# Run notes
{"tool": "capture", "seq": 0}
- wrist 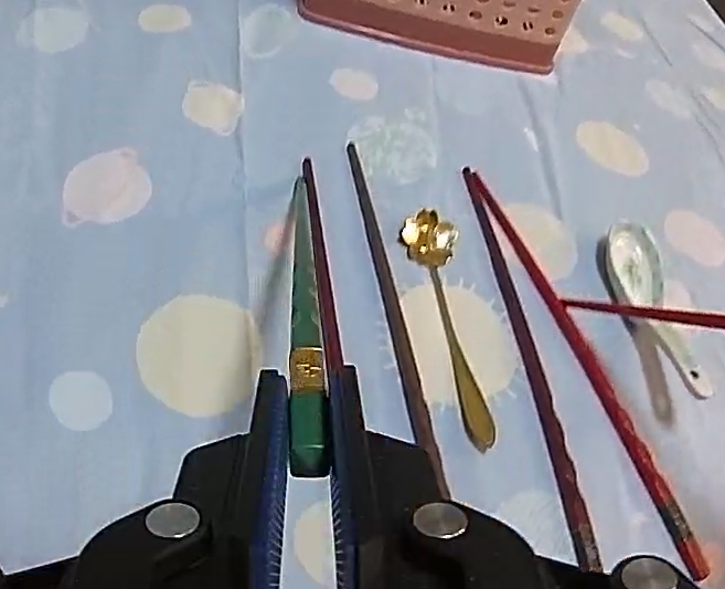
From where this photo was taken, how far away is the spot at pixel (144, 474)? Roughly 9.0 in
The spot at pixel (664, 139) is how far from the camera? Roughly 17.4 in
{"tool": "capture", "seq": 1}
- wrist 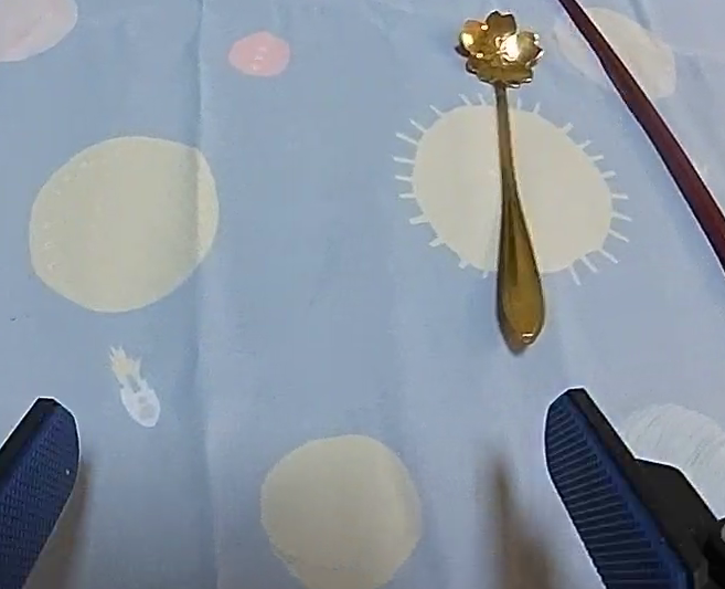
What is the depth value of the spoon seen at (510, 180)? Roughly 7.5 in
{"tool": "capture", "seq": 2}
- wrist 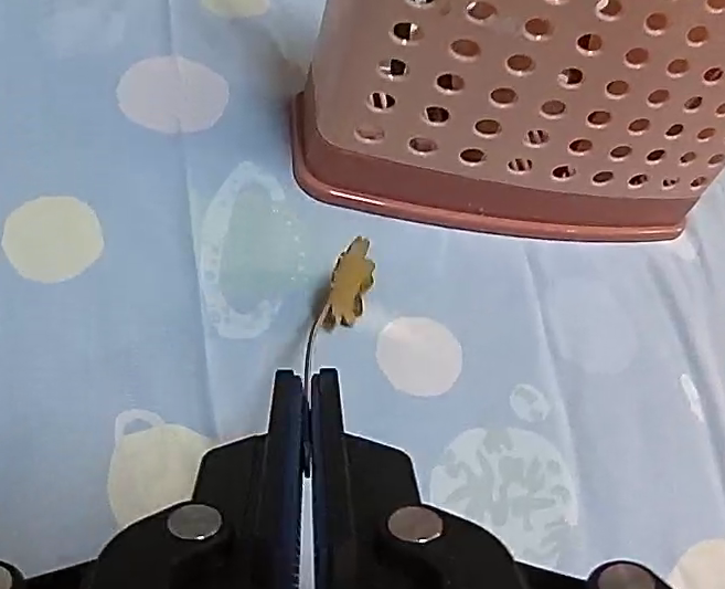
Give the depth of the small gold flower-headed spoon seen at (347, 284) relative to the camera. Roughly 8.8 in
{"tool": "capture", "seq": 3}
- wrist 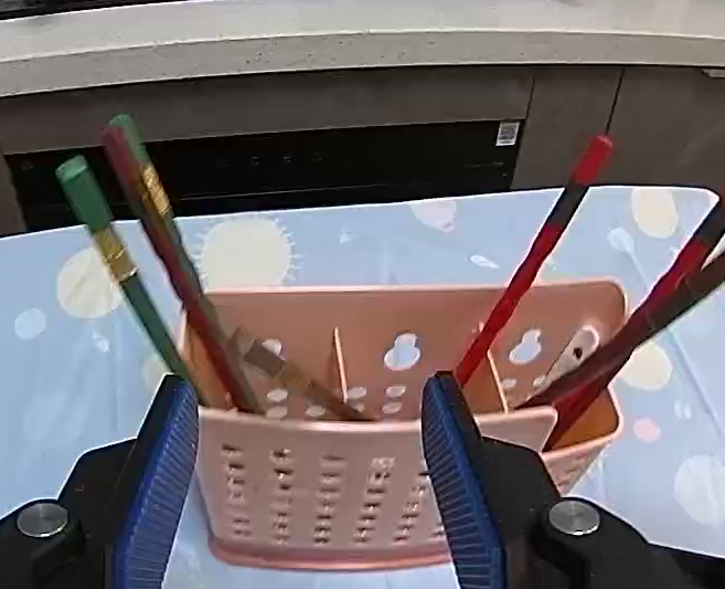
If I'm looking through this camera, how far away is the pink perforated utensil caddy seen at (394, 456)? Roughly 9.8 in
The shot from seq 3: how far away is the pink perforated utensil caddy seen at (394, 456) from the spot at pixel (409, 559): Roughly 4.6 in
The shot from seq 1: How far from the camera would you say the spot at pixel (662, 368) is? Roughly 6.5 in
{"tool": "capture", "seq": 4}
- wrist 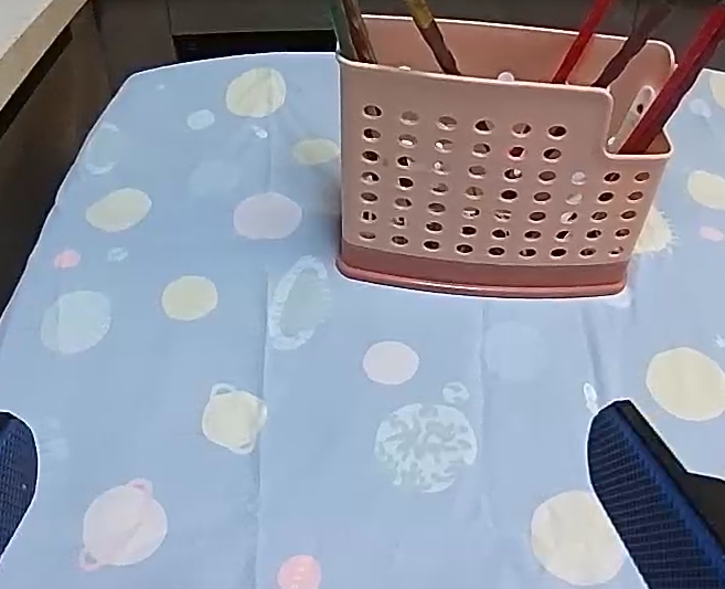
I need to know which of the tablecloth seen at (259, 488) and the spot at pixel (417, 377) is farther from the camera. The spot at pixel (417, 377)
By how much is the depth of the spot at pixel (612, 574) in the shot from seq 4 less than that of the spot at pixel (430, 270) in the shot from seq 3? 7.4 in
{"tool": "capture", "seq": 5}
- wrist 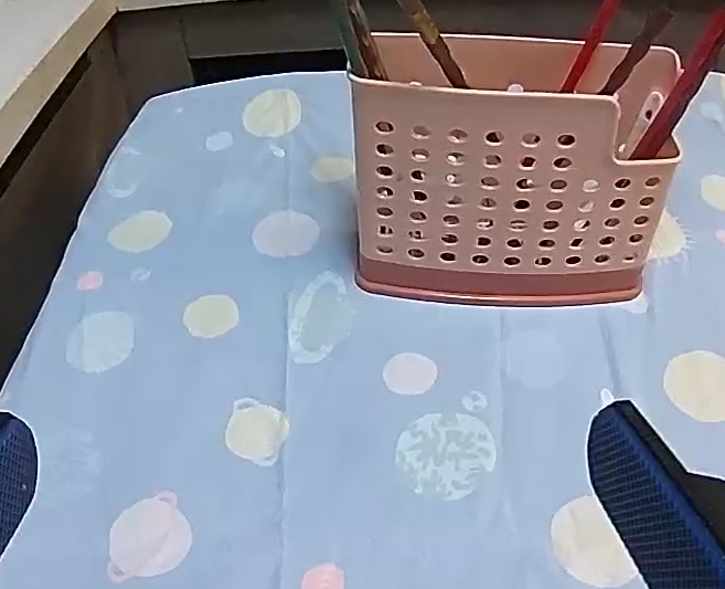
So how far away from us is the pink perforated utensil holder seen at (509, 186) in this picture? Roughly 13.9 in
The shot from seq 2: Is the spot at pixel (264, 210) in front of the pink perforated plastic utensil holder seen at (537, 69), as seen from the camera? No
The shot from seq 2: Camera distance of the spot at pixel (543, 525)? Roughly 7.7 in
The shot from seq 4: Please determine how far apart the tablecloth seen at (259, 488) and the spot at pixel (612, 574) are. Roughly 6.9 in
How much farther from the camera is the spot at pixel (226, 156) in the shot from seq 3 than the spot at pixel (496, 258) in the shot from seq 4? 12.6 in
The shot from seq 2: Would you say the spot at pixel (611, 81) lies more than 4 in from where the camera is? Yes
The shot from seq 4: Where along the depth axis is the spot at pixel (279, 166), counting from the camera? Roughly 19.2 in
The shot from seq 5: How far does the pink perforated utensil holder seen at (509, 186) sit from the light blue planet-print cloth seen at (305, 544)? Roughly 8.2 in
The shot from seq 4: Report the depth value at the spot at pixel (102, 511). Roughly 11.9 in
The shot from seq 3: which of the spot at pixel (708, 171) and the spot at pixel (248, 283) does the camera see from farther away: The spot at pixel (708, 171)
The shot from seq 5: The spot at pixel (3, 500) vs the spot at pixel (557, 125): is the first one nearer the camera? Yes
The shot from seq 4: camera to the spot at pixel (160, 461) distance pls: Roughly 12.8 in
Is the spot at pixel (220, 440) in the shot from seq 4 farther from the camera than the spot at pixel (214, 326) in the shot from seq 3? Yes
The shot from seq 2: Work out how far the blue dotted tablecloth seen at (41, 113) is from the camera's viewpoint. Roughly 9.1 in
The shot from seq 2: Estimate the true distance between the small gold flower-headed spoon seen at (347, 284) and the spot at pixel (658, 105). Roughly 5.0 in
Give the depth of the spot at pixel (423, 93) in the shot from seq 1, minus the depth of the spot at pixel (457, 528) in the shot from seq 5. -4.2 in
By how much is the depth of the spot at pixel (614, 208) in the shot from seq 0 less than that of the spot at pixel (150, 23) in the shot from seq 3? 9.3 in
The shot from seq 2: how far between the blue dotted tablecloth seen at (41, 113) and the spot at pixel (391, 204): Roughly 5.5 in
